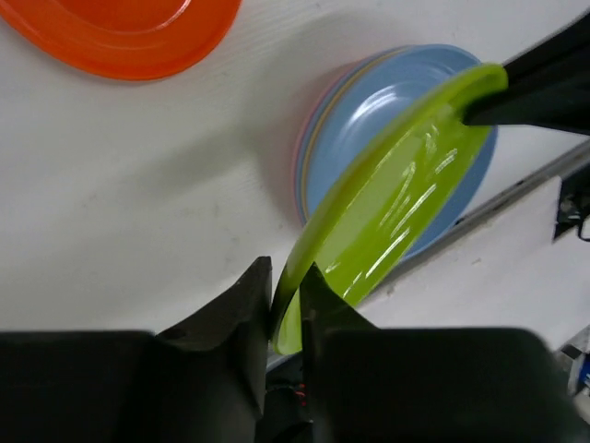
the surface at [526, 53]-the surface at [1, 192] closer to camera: the surface at [526, 53]
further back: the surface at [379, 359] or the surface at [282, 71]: the surface at [282, 71]
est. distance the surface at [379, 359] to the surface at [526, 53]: 16.5 centimeters
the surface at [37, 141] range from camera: 22.7 centimeters
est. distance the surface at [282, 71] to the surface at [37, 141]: 17.6 centimeters
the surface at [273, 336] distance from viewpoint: 13.0 centimeters
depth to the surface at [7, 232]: 23.9 centimeters
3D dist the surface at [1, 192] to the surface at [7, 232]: 2.8 centimeters
